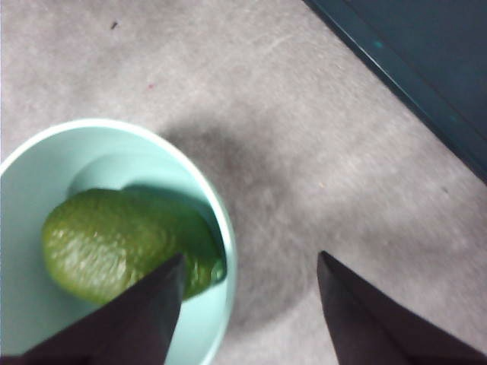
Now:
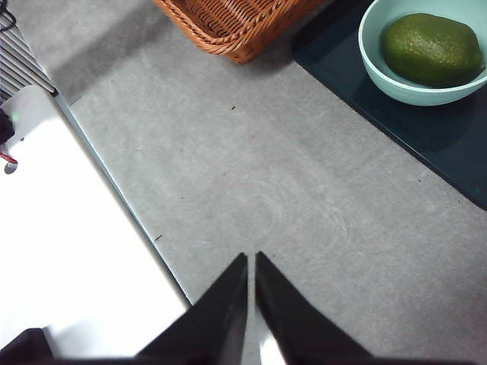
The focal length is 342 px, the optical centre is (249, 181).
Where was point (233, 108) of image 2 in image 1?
[113, 26]
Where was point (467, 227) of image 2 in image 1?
out of view
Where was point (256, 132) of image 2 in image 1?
[156, 80]
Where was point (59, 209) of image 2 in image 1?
out of view
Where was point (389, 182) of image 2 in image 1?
[389, 191]
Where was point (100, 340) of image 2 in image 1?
out of view
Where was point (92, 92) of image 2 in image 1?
out of view
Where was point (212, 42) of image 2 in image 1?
out of view
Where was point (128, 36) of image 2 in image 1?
out of view
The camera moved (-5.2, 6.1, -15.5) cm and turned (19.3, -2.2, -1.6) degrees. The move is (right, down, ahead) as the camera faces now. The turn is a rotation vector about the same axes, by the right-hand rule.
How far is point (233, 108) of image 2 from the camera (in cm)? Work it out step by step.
Match in image 1: (113, 26)
Lens distortion: small
Corrected for the turn = (113, 26) rotated by (-19.3, 2.2, 1.6) degrees = (141, 149)
Parallax in x = 141 − 233 = -92 px
Pixels from centre = 141 − 249 = -108 px
Depth = (focal length × move right − pixels from centre × move ahead) / parallax = (342 × (-5.2) − (-108) × (-15.5)) / (-92) = (-1778.4 − 1674) / (-92) = -3452.4 / (-92) = 37.5 cm
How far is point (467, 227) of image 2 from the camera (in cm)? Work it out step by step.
Match in image 1: out of view, so can't triangulate
Depth by eye ≈ 28.3 cm
